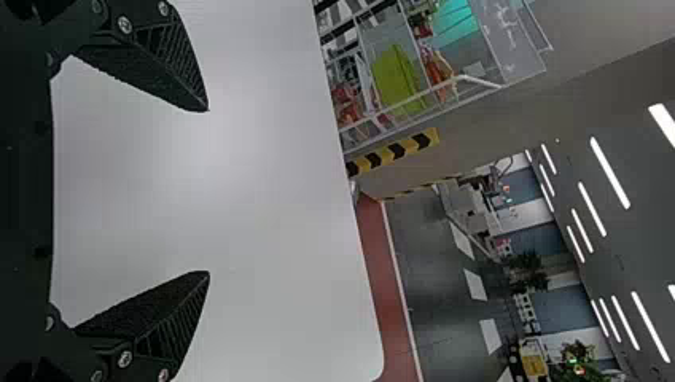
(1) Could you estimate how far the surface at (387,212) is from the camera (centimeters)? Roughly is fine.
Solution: 359 centimeters
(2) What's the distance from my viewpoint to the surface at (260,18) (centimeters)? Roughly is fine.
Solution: 57 centimeters
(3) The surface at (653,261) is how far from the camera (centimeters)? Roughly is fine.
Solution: 524 centimeters
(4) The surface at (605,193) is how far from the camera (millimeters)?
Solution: 6047 millimeters
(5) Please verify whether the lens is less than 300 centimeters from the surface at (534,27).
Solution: yes
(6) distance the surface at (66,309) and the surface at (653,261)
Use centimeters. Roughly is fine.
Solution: 711 centimeters
